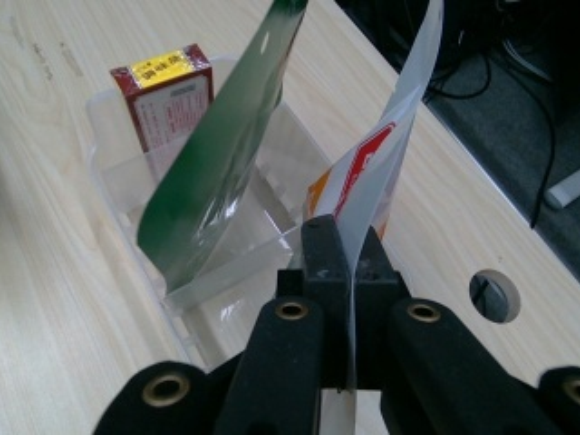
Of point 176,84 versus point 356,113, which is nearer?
point 176,84

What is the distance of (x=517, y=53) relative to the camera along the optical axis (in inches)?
59.07

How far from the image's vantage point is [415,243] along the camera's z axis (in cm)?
36.4

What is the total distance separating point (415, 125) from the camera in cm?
42.4

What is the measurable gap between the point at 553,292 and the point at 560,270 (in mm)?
26

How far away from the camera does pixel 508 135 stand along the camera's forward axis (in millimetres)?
1353

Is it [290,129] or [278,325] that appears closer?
[278,325]

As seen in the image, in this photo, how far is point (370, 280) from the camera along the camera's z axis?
0.08 m

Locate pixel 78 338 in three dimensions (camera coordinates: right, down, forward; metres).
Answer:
(-0.156, 0.089, 0.290)

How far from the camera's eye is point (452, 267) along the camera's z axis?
359 mm

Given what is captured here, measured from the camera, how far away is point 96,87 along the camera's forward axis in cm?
38.7

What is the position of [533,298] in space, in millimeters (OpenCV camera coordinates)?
(225, 74, 357)

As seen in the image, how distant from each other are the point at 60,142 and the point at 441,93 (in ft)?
4.37

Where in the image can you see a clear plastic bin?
(183, 290)

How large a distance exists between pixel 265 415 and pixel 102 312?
29.1cm

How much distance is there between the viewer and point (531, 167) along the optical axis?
4.280 ft

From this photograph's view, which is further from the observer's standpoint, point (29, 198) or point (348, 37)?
point (348, 37)

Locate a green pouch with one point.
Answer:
[214, 171]

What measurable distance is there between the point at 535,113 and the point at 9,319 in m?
1.64
